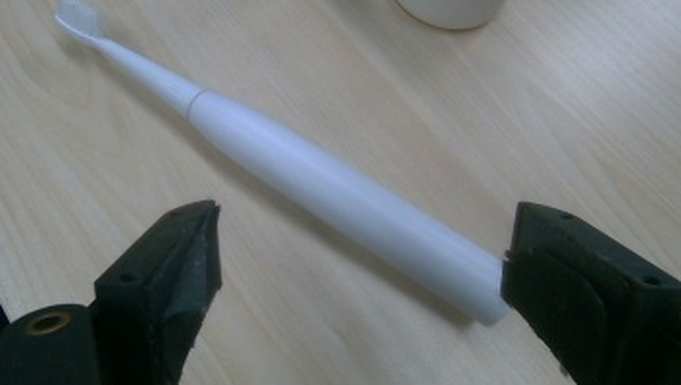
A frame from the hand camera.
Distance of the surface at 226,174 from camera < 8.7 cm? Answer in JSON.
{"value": false}
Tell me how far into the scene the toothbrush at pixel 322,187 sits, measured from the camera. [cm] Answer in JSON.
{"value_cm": 16.4}
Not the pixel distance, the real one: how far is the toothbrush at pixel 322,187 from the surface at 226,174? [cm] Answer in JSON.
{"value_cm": 4.7}
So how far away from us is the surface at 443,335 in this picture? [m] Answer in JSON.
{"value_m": 0.171}
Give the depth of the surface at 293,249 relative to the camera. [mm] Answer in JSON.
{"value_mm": 174}
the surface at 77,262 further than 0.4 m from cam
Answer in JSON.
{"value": false}
